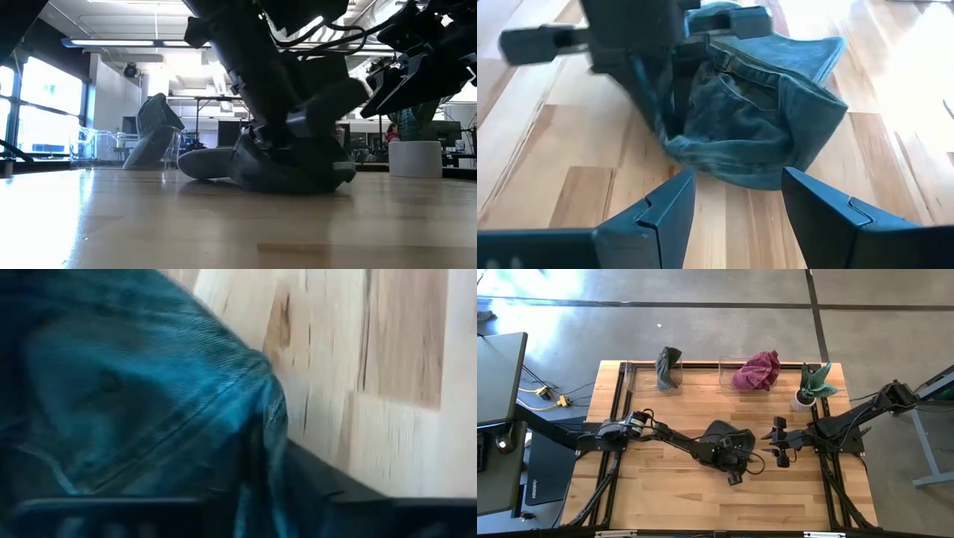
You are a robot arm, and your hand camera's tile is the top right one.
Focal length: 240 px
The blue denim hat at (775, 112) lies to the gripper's right.
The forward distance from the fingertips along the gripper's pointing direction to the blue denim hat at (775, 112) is 13.1 centimeters.
